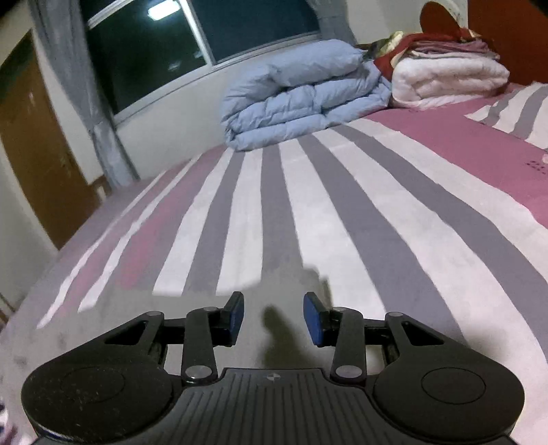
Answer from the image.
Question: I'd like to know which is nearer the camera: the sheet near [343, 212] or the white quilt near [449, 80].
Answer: the sheet

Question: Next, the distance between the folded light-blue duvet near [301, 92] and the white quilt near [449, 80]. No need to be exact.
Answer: around 46 centimetres

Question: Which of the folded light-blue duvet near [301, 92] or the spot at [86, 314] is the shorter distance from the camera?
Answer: the spot at [86, 314]

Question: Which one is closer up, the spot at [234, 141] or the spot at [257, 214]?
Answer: the spot at [257, 214]

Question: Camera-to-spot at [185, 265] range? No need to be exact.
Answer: around 31 centimetres

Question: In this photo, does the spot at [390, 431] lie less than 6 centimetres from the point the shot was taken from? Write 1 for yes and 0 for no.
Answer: 1

